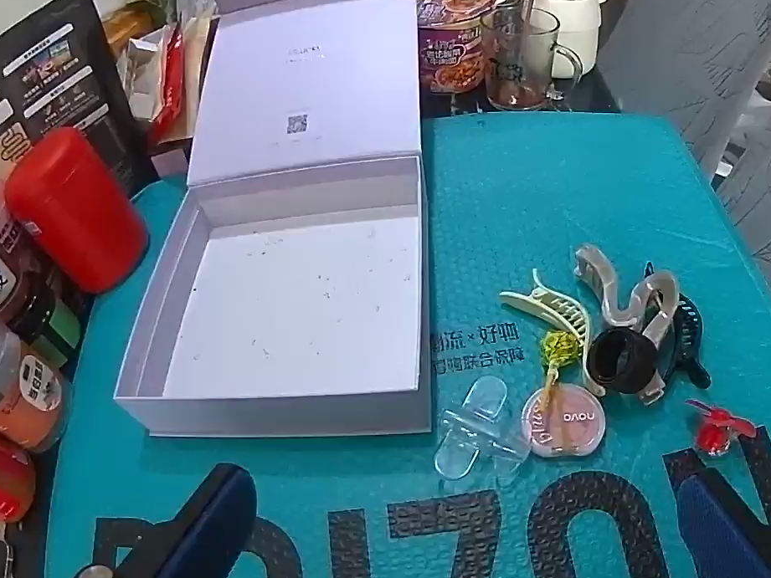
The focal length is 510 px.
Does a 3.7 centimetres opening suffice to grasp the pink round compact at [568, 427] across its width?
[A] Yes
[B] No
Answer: [B]
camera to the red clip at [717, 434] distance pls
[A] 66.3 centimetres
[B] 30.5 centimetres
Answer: [B]
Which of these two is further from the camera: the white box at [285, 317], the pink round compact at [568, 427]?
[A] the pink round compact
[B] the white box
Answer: [B]
